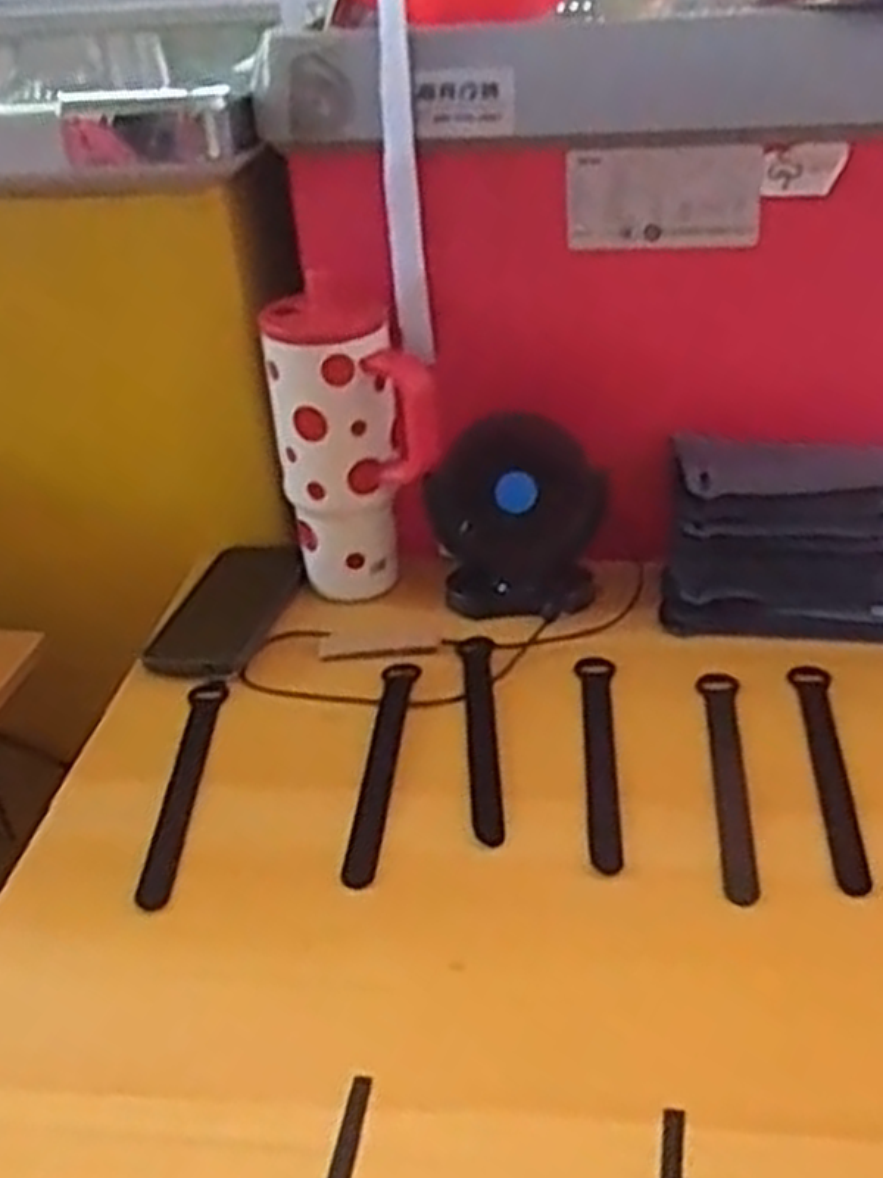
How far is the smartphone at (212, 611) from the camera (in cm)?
85.0
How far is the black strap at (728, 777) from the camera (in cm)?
68.8
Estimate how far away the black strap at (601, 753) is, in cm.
70.7
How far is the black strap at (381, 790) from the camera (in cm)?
70.8
